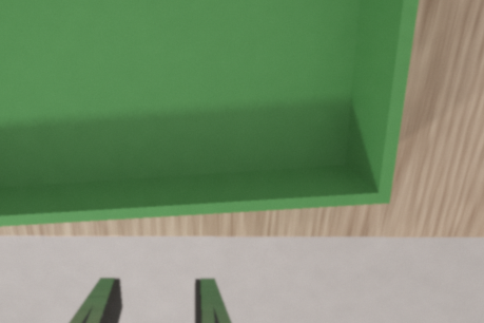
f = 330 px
(1) How far ahead of the fingertips, along the gripper's axis, is the bin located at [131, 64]? (Unit: metres)
Solution: 0.144
(2) Estimate how much forward motion is left before the fingertips come level with point [475, 121]. (Unit: metres)
Solution: 0.140
(3) Left of the end effector or right of it, where's the bin?
Solution: left
(4) Determine the lateral and vertical displacement of the end effector required to align it with point [475, 121] in the tool frame. (Unit: metres)
Solution: right 0.206, then up 0.019
